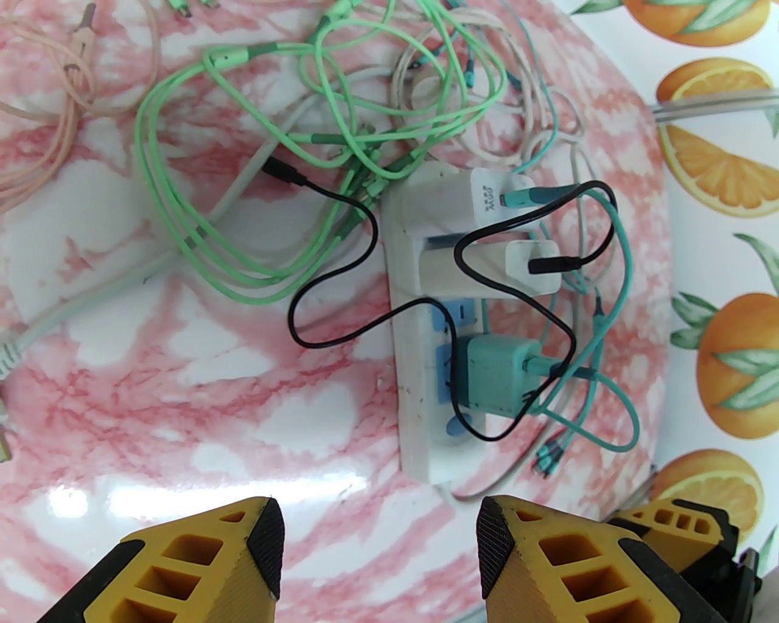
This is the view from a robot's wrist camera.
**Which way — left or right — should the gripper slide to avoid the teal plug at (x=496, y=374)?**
left

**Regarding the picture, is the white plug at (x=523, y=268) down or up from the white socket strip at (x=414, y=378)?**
up

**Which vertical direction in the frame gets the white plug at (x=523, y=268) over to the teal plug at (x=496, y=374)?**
down

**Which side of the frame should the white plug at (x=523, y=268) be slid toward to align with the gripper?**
left

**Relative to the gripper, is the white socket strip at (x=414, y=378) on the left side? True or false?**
False.

